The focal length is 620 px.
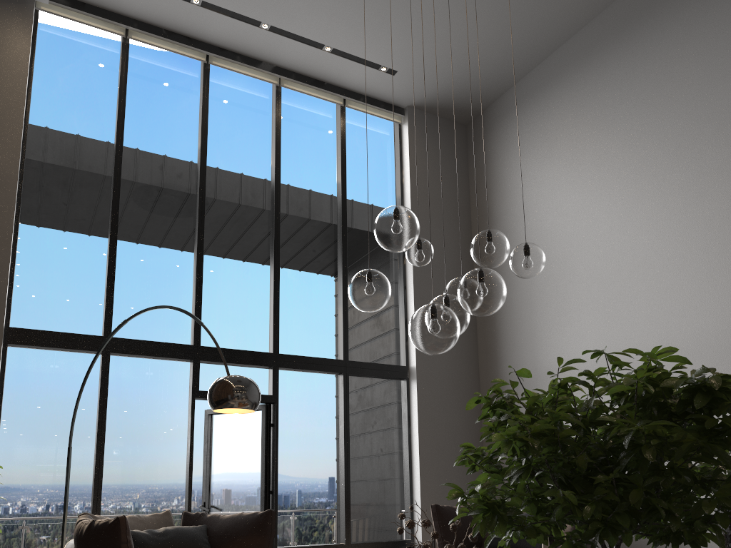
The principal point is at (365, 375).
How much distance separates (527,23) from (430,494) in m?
5.29

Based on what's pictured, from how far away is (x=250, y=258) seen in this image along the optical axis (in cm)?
697

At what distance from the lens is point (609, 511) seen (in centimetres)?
52

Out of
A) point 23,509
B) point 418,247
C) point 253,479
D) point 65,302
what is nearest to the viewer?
point 418,247

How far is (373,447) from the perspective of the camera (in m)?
7.31

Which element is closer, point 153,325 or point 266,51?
point 153,325

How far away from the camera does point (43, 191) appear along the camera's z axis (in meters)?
6.04

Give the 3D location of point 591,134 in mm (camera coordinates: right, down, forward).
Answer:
(2386, -2548, 6599)

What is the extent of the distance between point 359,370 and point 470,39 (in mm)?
3908

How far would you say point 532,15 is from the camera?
21.7 feet

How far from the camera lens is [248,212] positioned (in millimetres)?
7053

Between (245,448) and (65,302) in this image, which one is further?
(245,448)

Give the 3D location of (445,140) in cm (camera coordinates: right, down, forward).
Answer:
(106, -315, 835)

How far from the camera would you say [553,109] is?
7.12 metres

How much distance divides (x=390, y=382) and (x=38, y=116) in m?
4.61

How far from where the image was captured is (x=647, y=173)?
19.5 feet

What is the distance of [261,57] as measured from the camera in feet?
23.6

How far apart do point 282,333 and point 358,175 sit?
7.85 feet

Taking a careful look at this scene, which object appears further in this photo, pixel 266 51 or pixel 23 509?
pixel 266 51

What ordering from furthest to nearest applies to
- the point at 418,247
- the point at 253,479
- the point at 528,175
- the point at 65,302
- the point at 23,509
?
the point at 528,175, the point at 253,479, the point at 65,302, the point at 23,509, the point at 418,247

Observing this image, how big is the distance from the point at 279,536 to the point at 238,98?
499cm

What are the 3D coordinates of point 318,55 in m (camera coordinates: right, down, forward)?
(-0.54, -3.68, 7.17)

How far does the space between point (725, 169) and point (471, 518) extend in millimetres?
3827
